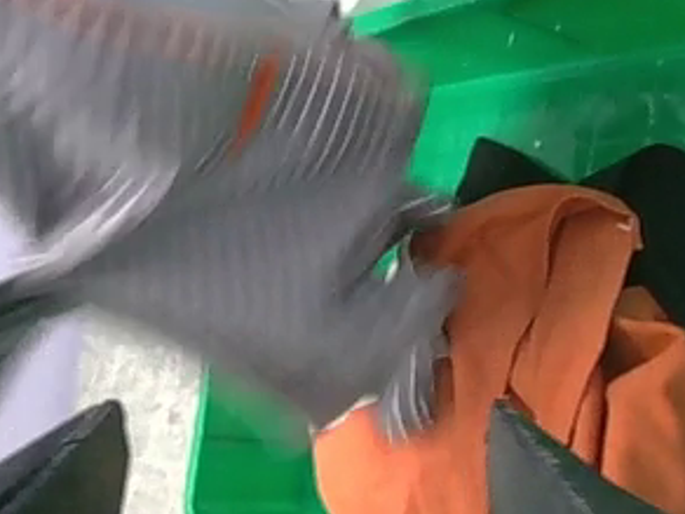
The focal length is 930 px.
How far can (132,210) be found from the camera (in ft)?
0.822

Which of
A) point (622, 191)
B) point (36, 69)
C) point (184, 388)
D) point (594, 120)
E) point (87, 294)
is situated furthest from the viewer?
point (184, 388)

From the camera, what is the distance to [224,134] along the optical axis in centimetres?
24.8

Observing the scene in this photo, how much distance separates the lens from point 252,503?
0.468 meters

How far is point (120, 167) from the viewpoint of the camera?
241 millimetres

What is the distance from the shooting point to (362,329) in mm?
309

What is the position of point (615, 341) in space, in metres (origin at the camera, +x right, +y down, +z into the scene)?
(0.082, 0.026, 0.277)

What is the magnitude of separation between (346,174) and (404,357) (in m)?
0.077

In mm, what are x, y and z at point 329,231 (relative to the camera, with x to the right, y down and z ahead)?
(-4, -8, 288)

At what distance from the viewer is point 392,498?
361 millimetres

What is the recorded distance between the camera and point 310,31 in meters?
0.250

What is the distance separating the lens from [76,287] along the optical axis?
26.4cm

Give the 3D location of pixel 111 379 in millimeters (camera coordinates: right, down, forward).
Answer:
(-197, 105, 780)

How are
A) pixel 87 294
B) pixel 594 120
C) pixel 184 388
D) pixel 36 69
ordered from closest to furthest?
pixel 36 69 < pixel 87 294 < pixel 594 120 < pixel 184 388

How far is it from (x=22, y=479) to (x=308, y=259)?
0.186m

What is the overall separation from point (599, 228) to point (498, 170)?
0.268 ft

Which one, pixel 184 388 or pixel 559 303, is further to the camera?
pixel 184 388

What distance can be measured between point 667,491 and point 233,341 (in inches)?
5.20

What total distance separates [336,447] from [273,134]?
197 millimetres

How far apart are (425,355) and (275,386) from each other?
0.061 meters

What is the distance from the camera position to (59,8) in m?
0.212
